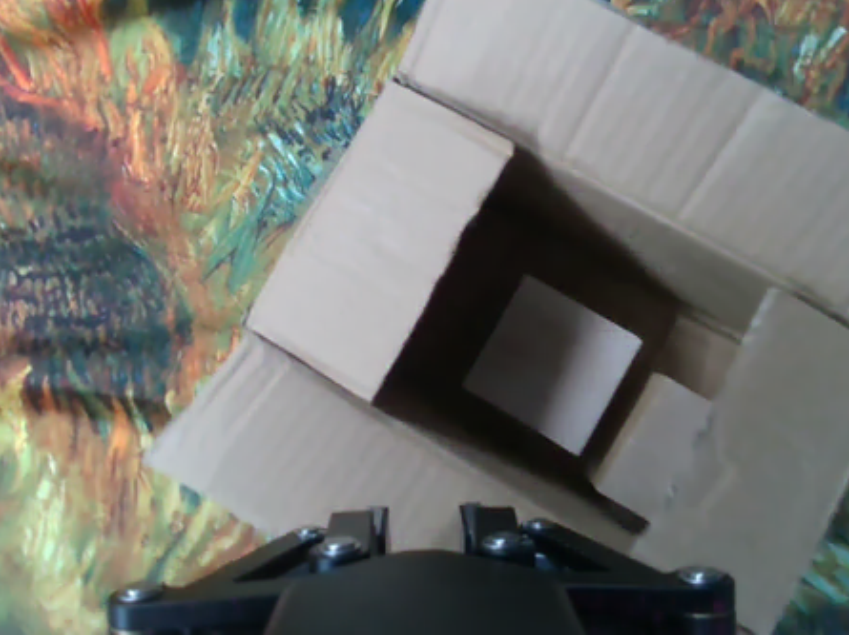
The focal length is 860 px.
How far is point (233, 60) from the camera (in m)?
0.462
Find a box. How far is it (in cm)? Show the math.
Pixel: (535, 140)
Opposite edges: (324, 186), (840, 494)
Span in pixels = sqrt((840 - 324)^2 + (494 - 186)^2) = 601 px
True span: about 20.1 cm
Distance from the camera = focal length * true span / span in pixels = 860 * 20.1 / 601 = 28.8 cm
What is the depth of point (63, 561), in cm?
44.5
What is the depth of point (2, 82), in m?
0.462
